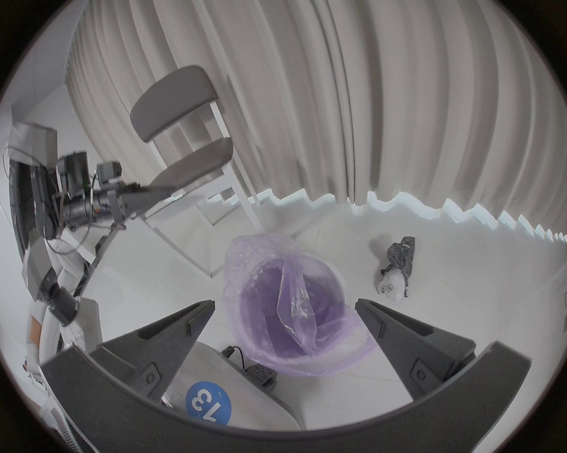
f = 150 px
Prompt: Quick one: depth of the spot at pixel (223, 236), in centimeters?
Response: 82.3 cm

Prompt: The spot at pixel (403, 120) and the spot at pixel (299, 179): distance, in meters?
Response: 0.566 m

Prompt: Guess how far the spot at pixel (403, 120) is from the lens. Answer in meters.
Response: 0.367 m

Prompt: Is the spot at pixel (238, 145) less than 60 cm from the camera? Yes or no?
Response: No

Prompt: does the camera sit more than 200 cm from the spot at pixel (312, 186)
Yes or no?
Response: No

